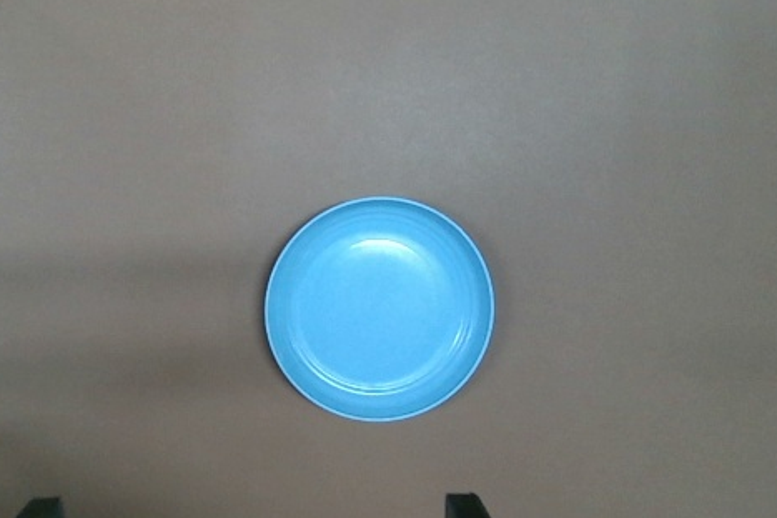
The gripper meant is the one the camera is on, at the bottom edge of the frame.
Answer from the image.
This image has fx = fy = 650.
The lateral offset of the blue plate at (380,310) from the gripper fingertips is 0.086 metres right.
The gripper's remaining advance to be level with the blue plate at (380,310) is 0.408 metres.
